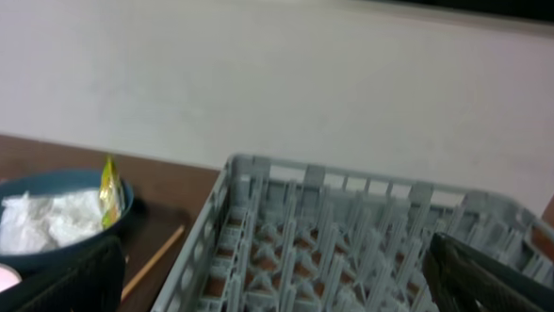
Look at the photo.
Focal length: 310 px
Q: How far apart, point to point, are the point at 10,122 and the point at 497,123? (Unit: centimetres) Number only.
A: 102.8
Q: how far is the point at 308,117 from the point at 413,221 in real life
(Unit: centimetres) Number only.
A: 27.2
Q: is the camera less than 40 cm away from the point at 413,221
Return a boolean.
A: false
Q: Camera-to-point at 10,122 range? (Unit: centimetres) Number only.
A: 66.2
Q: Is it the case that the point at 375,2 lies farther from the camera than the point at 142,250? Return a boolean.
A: true
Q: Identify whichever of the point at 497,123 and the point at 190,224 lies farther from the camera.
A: point at 497,123
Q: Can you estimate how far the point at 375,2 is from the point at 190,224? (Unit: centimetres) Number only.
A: 49.0
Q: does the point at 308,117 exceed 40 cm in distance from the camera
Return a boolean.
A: true
